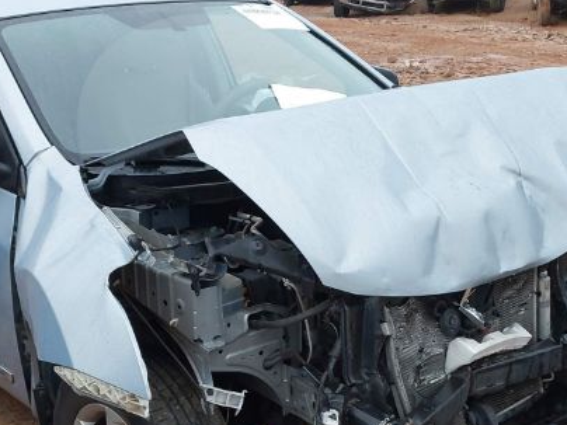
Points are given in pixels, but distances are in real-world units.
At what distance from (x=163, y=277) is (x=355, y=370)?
2.01 feet

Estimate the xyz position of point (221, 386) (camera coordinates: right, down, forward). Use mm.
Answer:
(-201, 562, 2793)

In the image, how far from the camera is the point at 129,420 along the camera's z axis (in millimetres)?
2573

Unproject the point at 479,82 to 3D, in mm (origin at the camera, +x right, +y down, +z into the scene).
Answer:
(685, -452, 3224)

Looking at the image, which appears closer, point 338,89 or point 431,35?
point 338,89

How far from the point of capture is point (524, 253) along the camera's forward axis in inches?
106

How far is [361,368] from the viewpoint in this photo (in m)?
2.44

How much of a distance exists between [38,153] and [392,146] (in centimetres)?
117

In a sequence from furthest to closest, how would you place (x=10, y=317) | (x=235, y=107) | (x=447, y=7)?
(x=447, y=7)
(x=235, y=107)
(x=10, y=317)

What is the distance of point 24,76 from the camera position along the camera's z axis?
3.22 meters

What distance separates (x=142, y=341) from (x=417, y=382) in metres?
0.84

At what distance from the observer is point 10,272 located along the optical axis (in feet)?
9.69

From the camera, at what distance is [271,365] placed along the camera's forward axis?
8.47 feet

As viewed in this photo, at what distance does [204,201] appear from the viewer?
279cm

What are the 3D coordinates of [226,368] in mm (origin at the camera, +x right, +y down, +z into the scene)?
(-165, 454, 2525)

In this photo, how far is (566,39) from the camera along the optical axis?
18.2m

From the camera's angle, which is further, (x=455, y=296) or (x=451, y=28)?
(x=451, y=28)

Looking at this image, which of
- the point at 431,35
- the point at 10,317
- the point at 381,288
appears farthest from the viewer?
the point at 431,35

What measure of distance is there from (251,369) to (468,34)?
17.5 m

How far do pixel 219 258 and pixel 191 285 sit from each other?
0.17m

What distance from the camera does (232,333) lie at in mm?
2520

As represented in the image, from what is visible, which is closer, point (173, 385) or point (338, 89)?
point (173, 385)

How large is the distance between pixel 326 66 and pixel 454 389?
1922 mm
